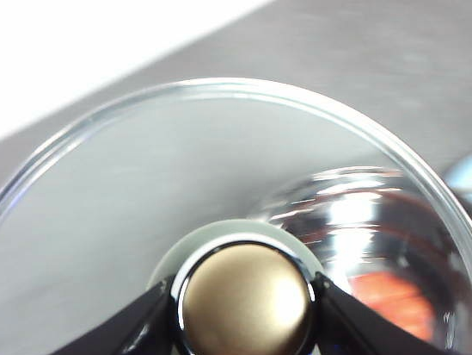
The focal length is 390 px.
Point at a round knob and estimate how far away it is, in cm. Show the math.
Position in the image: (247, 302)
Endpoints: (182, 310), (309, 310)
Span in pixels = 309 - 182 = 127 px
Real span ≈ 3.6 cm
Depth = focal length × real span / span in pixels = 390 × 3.6 / 127 = 11.1 cm
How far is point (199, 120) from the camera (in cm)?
63.4
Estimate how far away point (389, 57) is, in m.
0.61
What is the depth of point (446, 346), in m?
0.36
